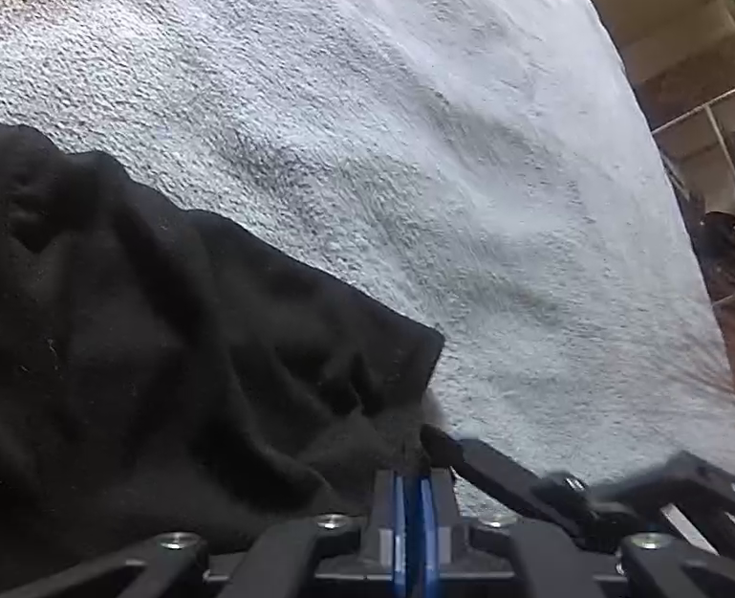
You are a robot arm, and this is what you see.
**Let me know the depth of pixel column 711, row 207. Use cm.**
141cm

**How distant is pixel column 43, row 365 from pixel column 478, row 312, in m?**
0.21m

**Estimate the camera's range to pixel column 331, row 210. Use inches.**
11in

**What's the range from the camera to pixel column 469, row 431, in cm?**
28cm

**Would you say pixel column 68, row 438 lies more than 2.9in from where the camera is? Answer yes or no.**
Yes

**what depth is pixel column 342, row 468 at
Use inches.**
8in

